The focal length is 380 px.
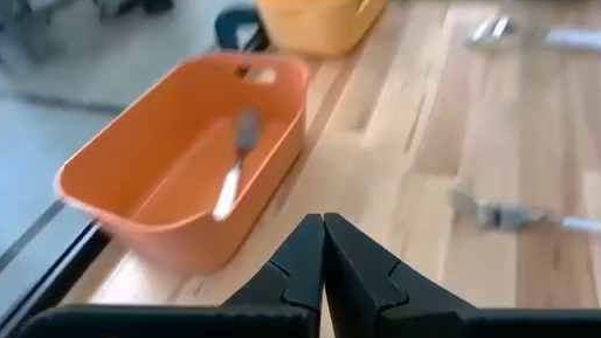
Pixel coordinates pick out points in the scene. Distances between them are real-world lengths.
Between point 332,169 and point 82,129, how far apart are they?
2.202 metres

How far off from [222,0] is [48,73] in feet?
4.796

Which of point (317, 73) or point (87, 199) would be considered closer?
point (87, 199)

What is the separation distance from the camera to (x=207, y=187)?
356 mm

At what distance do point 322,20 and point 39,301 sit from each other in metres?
0.396

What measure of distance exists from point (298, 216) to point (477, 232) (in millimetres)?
136

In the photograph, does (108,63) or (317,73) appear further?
(108,63)

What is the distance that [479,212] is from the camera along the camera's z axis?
0.952ft

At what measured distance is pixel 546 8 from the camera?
48.4 centimetres

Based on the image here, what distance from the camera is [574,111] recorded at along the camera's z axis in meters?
0.349

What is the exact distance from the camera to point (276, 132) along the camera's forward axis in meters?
0.393

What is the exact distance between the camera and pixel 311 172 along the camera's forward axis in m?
0.351

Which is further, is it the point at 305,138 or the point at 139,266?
the point at 305,138

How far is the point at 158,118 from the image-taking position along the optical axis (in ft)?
1.192

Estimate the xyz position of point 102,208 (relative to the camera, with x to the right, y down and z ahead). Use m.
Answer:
(-0.169, 0.034, 0.317)

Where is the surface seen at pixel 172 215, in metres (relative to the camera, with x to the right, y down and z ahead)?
(-0.115, 0.042, 0.336)

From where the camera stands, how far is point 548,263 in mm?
252

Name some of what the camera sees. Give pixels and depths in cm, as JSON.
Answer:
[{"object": "white-handled fork", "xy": [230, 174], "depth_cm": 35.1}]
